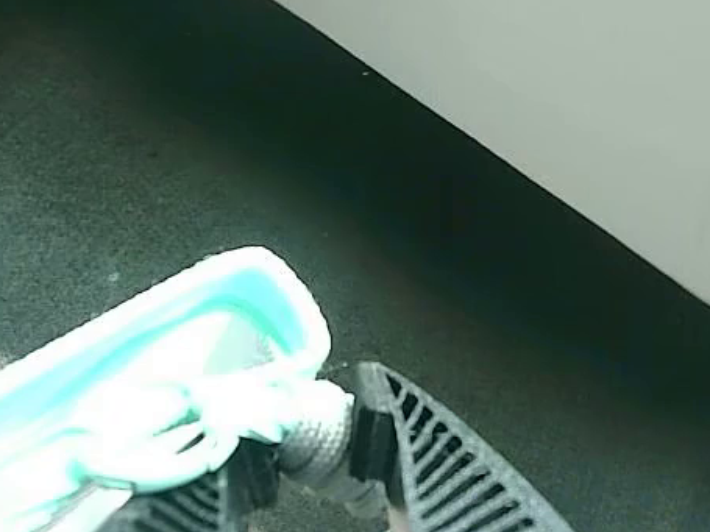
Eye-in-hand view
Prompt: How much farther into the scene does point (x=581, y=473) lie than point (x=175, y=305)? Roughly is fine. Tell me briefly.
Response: 151 mm.

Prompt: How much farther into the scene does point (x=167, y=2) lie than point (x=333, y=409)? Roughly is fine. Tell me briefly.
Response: 190 mm.

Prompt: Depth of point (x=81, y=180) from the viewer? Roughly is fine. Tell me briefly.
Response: 280 mm from the camera.

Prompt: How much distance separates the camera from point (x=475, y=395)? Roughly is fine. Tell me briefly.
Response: About 274 mm from the camera.

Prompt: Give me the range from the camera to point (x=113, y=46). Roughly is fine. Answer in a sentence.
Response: Point (x=113, y=46) sits about 301 mm away.

